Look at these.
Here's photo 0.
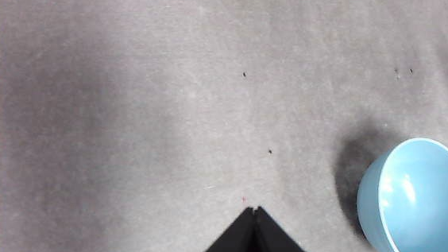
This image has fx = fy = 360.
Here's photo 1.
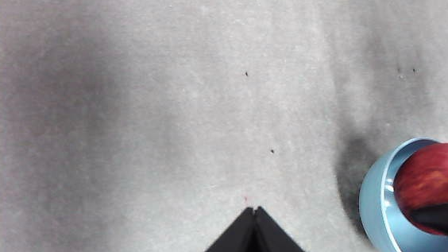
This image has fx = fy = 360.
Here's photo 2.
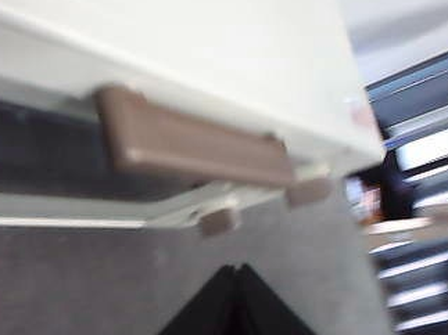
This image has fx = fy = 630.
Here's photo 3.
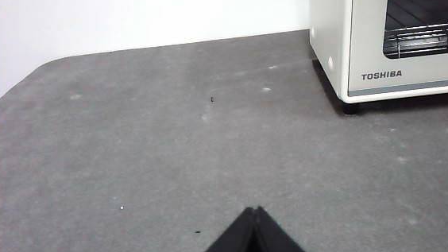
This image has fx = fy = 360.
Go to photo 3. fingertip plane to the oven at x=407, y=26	26.0 cm
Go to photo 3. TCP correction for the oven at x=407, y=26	14.6 cm to the right; 5.7 cm up
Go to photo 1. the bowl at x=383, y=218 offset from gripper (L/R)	10.4 cm to the right
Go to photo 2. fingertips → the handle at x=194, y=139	12.7 cm
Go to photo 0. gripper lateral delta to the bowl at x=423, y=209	17.0 cm to the right
